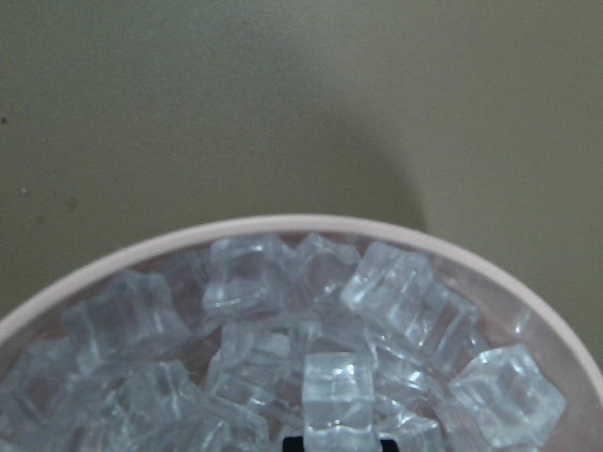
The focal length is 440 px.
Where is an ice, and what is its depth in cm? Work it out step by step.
Position in the image: (503, 381)
Opposite edges: (478, 424), (543, 376)
Apparent size = sqrt((543 - 478)**2 + (424 - 376)**2) = 81 px
True size ~ 2.8 cm
Depth = focal length * true size / apparent size = 440 * 2.8 / 81 = 15.2 cm
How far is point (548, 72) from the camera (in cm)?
20.3
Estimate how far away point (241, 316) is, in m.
0.158
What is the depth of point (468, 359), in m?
0.157
